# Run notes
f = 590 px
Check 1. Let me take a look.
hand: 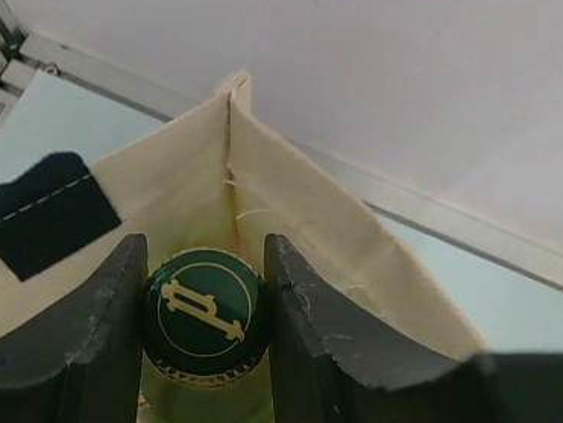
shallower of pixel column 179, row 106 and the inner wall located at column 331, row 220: The inner wall located at column 331, row 220
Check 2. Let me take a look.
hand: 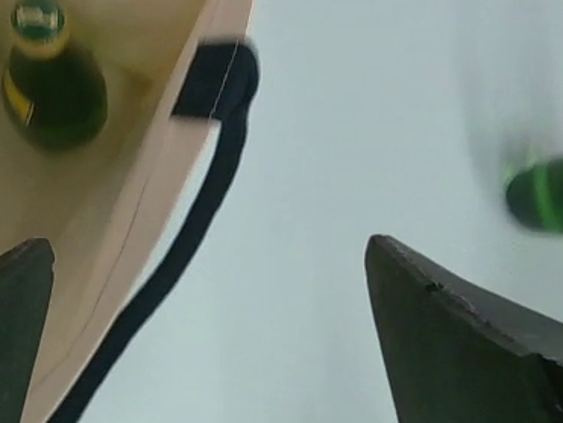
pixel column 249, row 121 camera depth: 0.486 meters
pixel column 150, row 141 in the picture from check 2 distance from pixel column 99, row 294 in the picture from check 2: 0.069 meters
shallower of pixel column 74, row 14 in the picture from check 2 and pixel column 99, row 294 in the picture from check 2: Pixel column 99, row 294 in the picture from check 2
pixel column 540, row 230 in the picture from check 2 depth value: 0.529 meters
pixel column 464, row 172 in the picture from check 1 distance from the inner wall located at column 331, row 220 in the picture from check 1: 0.234 meters
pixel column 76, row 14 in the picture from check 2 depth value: 0.352 meters
